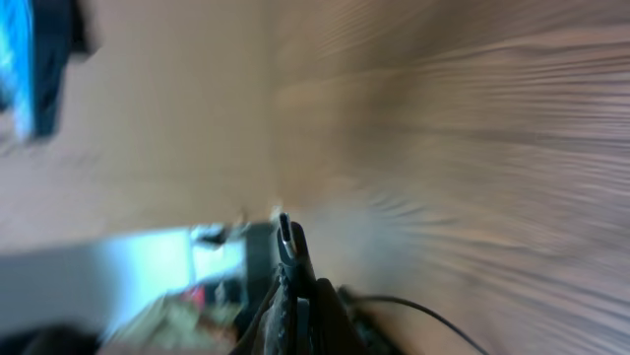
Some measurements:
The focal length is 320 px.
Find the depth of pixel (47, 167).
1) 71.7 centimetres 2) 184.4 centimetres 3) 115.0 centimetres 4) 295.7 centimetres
1)

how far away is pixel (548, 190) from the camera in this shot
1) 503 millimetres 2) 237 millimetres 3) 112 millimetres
2)

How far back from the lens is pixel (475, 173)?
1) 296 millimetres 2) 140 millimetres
1)

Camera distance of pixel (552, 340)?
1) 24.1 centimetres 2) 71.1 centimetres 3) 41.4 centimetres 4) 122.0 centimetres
1)

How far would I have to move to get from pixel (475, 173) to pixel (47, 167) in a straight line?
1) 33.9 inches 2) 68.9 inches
1)

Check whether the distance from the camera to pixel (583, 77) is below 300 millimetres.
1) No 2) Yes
2)

